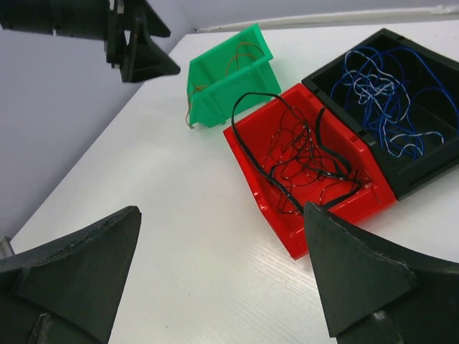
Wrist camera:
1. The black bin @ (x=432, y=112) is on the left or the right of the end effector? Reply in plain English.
Compared with the jaws, the black bin is off to the right.
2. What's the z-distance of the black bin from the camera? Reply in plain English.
Looking through the camera, the black bin is about 33.3 centimeters away.
